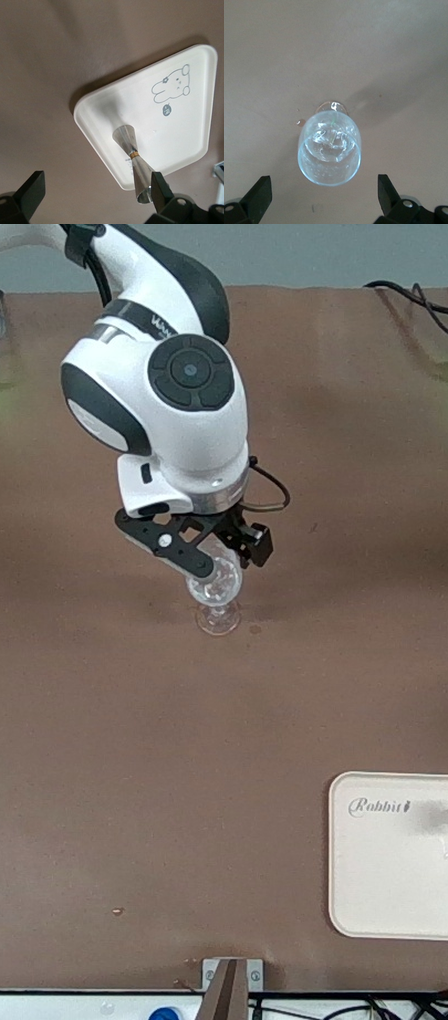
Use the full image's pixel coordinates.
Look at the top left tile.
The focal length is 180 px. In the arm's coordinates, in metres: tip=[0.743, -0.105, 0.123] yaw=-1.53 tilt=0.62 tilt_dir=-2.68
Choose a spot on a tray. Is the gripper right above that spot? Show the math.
Tray: pixel (182, 93)
Spot straight below the gripper: (77, 110)
Gap right in the image ~ 0.171 m
Gap up in the image ~ -0.006 m (measured parallel to the ground, though from here the point appears above the landing spot)
Image right, in the arm's axes = (cos(yaw), sin(yaw)) = (cos(-1.53), sin(-1.53)) = (0.041, -0.999)
Image up, in the arm's axes = (-sin(yaw), cos(yaw)) = (0.999, 0.041)
Move = gap right * image right + gap up * image up = 0.171 * (0.041, -0.999) + (-0.006) * (0.999, 0.041) = (0.001, -0.171) m
New position = tip + move = (0.743, -0.105) + (0.001, -0.171) = (0.744, -0.276) m
Length of the move = sqrt(0.001**2 + (-0.171)**2) = 0.171 m
Lined up (within 0.02 m)? 0.171 >= 0.02, so no
